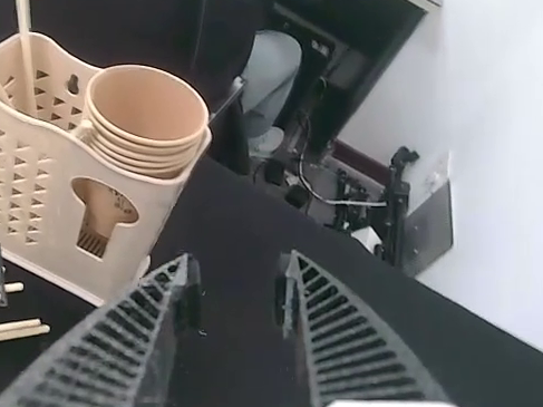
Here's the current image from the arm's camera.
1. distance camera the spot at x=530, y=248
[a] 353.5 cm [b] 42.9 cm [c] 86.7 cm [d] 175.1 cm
c
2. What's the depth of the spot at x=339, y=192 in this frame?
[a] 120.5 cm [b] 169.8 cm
b
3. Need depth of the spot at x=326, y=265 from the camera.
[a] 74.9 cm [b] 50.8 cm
b
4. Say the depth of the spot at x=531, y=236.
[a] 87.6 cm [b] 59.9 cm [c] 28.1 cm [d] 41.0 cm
a
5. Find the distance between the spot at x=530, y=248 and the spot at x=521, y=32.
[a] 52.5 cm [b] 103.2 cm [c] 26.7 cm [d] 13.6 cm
a
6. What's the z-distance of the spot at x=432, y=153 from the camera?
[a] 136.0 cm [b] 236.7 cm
a
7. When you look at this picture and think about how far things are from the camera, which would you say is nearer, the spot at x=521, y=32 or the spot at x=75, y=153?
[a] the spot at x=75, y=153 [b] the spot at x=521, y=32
a
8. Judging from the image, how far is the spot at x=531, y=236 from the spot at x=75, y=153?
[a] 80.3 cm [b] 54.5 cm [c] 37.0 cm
a
